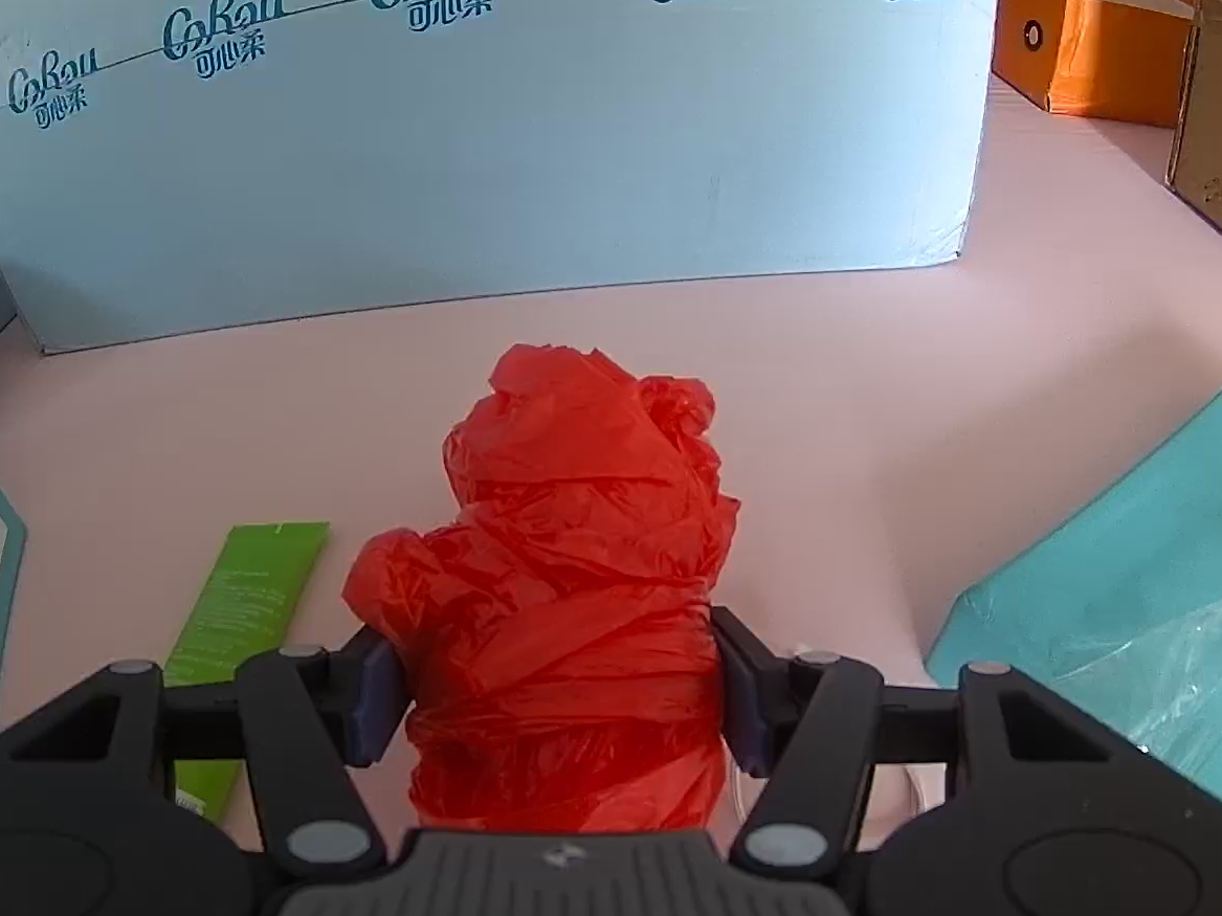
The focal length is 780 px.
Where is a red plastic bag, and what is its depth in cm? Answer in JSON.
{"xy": [547, 624], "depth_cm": 10.9}
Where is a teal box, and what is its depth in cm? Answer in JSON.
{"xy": [1209, 605], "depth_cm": 13.2}
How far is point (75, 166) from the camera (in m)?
0.277
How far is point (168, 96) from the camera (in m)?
0.260
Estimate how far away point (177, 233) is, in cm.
30.2
